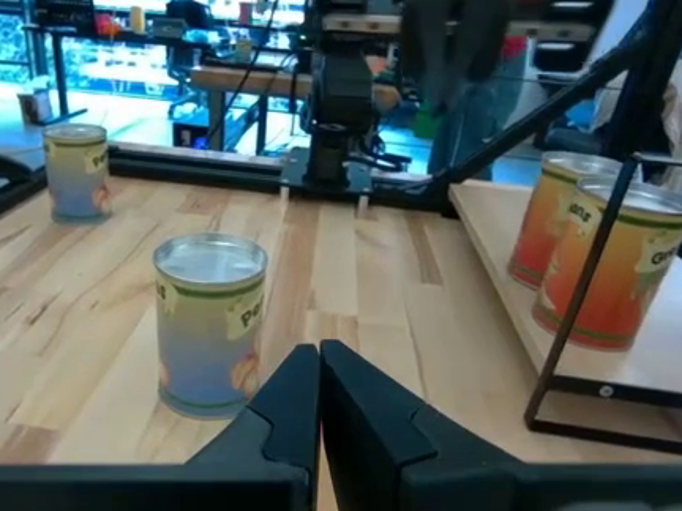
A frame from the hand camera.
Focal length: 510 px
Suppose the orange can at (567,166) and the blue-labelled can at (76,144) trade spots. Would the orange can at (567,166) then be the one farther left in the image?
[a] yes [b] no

[a]

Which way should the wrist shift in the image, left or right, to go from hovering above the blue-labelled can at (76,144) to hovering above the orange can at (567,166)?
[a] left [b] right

[b]

